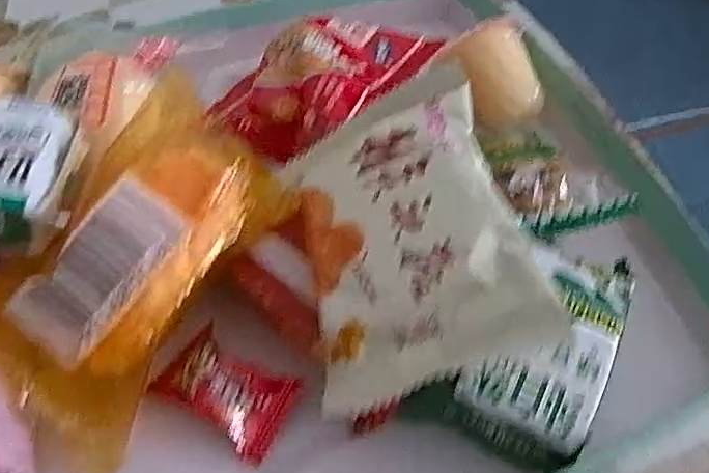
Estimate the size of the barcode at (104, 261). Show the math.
Real size ≈ 5.0 cm
Opposite edges: (36, 340), (160, 199)
Size in the image = √((160 − 36)² + (340 − 199)²) = 188 px
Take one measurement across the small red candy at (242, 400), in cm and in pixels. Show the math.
Real size ≈ 3.8 cm
Opposite edges: (175, 358), (283, 426)
Size in the image = √((283 − 175)² + (426 − 358)²) = 128 px
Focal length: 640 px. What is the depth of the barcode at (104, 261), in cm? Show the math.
Distance from the camera = focal length × real size / size in the image = 640 × 5.0 / 188 = 17.0 cm
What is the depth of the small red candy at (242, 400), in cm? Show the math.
Distance from the camera = focal length × real size / size in the image = 640 × 3.8 / 128 = 19.0 cm
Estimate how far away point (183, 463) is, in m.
0.187
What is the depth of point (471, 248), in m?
0.154
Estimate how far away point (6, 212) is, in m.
0.159
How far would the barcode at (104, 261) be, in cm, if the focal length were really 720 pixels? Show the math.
Distance from the camera = focal length × real size / size in the image = 720 × 5.0 / 188 = 19.1 cm
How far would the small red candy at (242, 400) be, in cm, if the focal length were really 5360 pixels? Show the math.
Distance from the camera = focal length × real size / size in the image = 5360 × 3.8 / 128 = 159.1 cm
